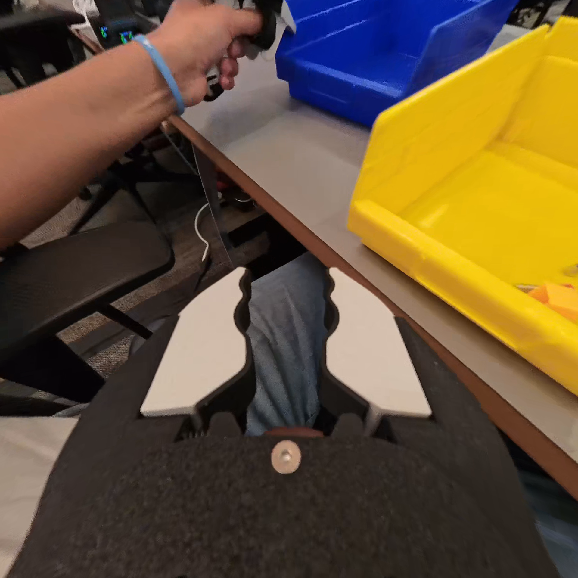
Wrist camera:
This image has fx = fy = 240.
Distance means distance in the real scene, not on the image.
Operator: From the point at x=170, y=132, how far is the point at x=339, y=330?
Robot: 1474 mm
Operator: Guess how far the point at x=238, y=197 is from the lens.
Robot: 1209 mm
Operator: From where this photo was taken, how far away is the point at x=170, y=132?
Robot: 1186 mm
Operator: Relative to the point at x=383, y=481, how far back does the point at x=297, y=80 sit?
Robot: 302 mm
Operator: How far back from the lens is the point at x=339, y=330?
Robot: 86 mm
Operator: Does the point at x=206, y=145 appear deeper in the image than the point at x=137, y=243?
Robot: yep
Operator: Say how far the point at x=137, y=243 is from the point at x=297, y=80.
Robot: 325 mm
